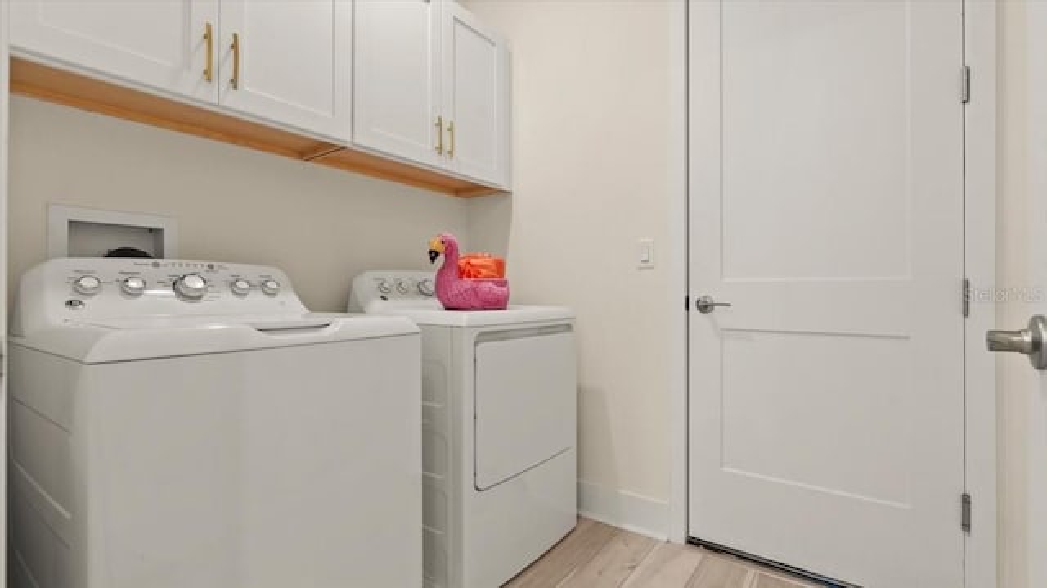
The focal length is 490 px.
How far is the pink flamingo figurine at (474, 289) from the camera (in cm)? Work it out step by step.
Endpoints: (430, 247), (507, 308)
Real span: about 33.3 cm
Span in the image = sqrt((507 - 430)^2 + (308 - 247)^2) = 98 px
Depth = focal length * real span / span in the image = 490 * 33.3 / 98 = 166.5 cm
